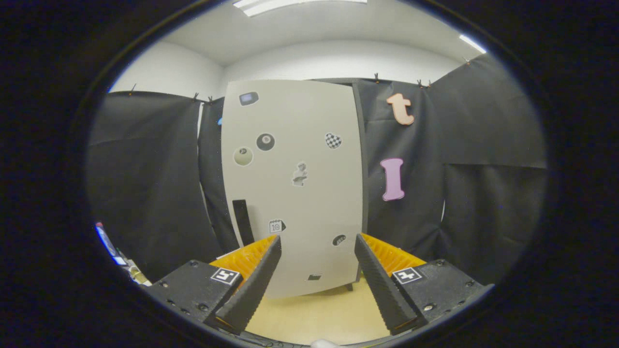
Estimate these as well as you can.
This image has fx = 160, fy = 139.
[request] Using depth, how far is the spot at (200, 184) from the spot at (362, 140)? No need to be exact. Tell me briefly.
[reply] Approximately 1.16 meters.
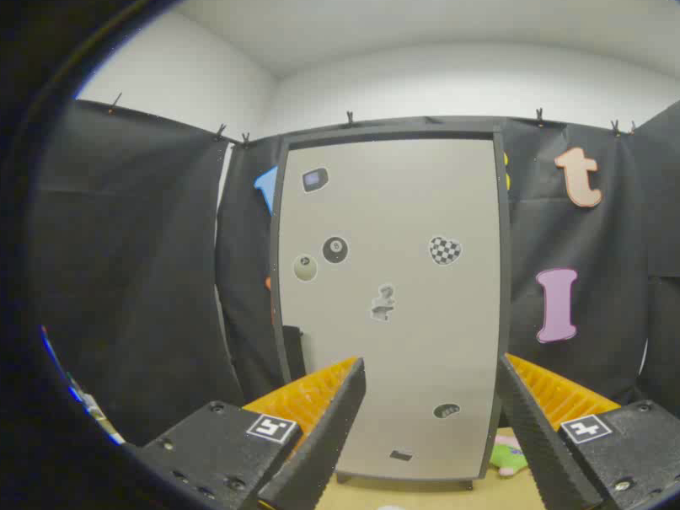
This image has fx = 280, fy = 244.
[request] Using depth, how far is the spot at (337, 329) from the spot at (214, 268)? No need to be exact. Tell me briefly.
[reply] Approximately 1.17 meters.
